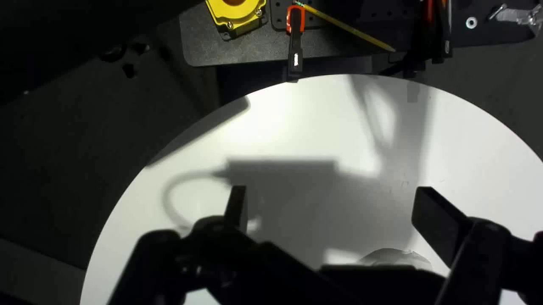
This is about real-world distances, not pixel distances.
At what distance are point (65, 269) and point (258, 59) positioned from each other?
159.2cm

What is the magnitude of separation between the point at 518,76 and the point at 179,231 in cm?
155.5

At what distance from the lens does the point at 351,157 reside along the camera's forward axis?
0.564 m

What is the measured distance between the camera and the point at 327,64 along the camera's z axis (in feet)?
1.884

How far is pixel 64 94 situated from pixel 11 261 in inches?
34.00

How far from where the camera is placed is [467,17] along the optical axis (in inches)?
20.51

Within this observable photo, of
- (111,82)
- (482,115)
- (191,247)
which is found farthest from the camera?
(111,82)

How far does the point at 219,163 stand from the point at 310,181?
166 millimetres

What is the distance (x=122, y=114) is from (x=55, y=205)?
0.557 m

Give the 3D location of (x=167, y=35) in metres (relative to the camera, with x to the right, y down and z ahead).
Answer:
(-0.482, -0.545, 1.420)

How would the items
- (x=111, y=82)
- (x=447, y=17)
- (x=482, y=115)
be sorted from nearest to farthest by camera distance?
(x=447, y=17)
(x=482, y=115)
(x=111, y=82)

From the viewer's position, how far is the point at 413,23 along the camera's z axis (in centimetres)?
52.8

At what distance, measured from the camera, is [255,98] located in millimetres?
547

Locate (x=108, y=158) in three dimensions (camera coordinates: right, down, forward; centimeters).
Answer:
(-78.2, 1.7, 147.9)

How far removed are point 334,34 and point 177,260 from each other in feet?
1.670

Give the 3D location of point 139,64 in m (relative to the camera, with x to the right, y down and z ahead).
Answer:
(-0.612, -0.418, 1.431)

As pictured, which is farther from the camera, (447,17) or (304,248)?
(304,248)

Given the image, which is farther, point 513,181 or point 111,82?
point 111,82

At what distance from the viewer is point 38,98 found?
144.1 centimetres

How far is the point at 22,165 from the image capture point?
4.848 ft

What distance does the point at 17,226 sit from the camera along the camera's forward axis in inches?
59.52

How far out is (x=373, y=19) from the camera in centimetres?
52.6

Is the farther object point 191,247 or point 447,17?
point 447,17
